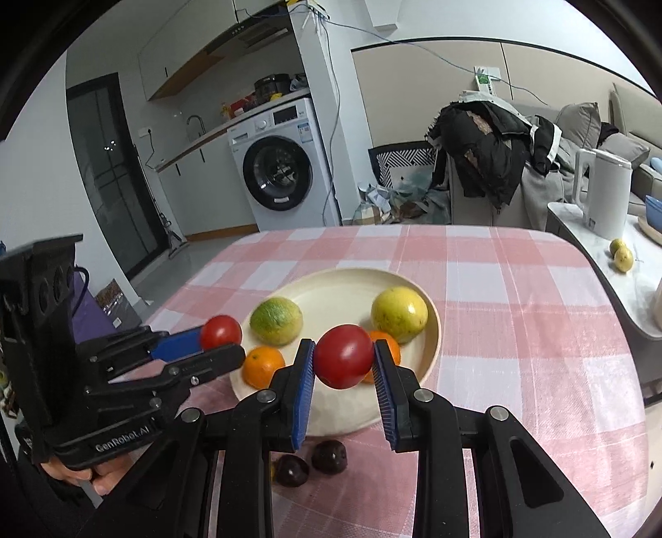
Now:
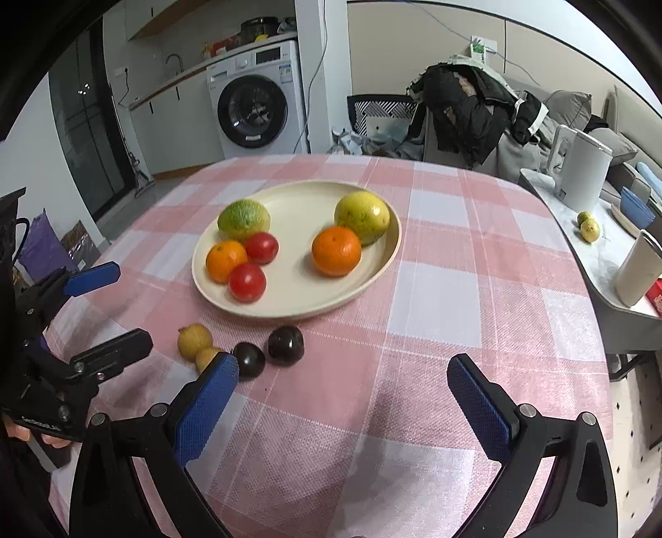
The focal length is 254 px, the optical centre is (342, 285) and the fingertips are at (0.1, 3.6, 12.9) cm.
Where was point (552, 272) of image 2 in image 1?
[593, 335]
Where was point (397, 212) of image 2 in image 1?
[434, 297]
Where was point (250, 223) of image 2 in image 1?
[280, 323]
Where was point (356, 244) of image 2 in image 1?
[394, 349]
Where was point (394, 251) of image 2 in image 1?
[435, 352]
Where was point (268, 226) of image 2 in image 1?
[300, 324]
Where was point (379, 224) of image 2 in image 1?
[416, 325]
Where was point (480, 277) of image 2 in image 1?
[522, 361]
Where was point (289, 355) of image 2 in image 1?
[332, 469]
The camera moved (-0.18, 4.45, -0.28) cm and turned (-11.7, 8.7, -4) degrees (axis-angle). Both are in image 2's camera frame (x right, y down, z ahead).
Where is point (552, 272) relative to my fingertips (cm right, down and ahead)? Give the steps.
Match in image 1: (593, 335)
Lens distortion: too large to triangulate
Estimated depth ≈ 20.1 cm
Right of the camera ≈ 22.4 cm
Down from the camera ≈ -1.4 cm
From the fingertips = (right, down, depth) - fingertips = (22.4, -1.4, 20.1) - (0.1, 3.6, 12.9) = (22.3, -5.0, 7.2) cm
Would the fingertips close on that exact spot? no
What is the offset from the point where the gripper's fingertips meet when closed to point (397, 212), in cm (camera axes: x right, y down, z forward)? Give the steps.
Match in image 1: (434, 297)
Lens distortion: too large to triangulate
Estimated depth ≈ 27.8 cm
Right of the camera ≈ 6.4 cm
Down from the camera ≈ -8.4 cm
From the fingertips = (right, down, depth) - fingertips = (6.4, -8.4, 27.8) - (0.1, 3.6, 12.9) = (6.3, -12.0, 14.9) cm
Would the fingertips close on that exact spot? no
